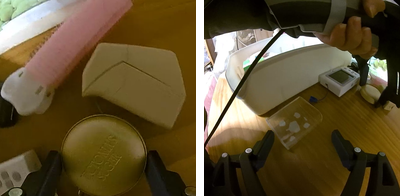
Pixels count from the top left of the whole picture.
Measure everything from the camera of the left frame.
### How long is the white folded box at column 132, row 88 please (inches)? Roughly is fine. Format: JSON
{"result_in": 2}

### How far is the round gold tin at column 104, row 156 to the pink comb at column 76, row 38 (inches)? Roughly is fine. Format: JSON
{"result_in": 3}

